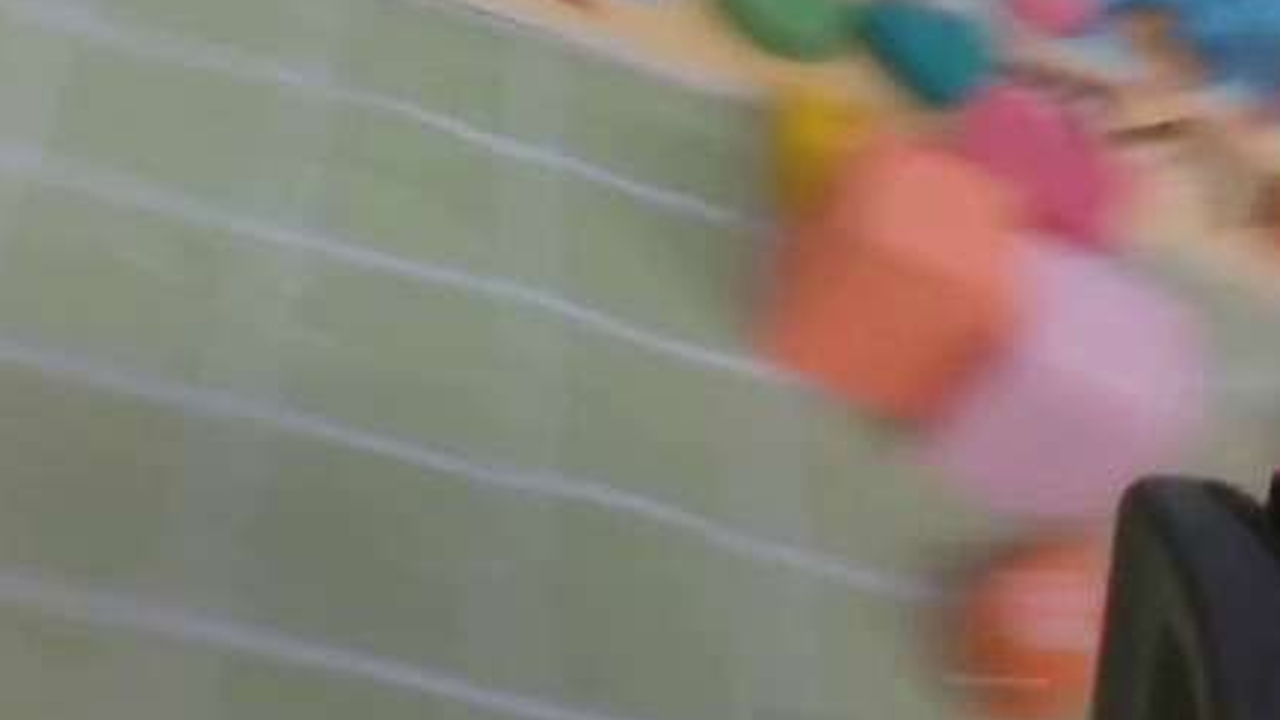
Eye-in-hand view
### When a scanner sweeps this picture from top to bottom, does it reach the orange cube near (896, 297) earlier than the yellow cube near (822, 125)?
no

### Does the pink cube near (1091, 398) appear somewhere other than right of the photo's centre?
no

